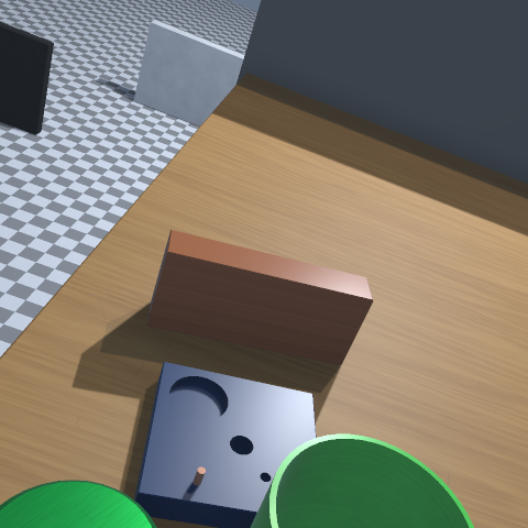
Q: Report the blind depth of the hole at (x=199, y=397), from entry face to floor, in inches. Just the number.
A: 0.3
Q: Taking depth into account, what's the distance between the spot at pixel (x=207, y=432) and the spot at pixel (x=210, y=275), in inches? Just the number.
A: 4.5
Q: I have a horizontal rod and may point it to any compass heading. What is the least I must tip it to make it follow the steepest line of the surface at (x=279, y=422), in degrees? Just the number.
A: 0
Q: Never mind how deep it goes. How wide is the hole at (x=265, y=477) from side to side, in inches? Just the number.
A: 0.3
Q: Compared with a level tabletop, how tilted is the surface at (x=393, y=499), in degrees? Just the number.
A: 89
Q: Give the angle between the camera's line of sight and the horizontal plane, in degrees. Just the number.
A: 32
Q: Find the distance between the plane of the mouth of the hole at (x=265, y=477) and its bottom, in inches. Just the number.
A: 0.2
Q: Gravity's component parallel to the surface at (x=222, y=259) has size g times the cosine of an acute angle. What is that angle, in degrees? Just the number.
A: 88
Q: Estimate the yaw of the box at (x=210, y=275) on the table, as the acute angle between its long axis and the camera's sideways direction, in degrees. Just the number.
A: 2
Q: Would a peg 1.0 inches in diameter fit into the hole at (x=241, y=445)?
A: Nope.
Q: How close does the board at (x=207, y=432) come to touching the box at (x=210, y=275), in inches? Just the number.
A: 2.1
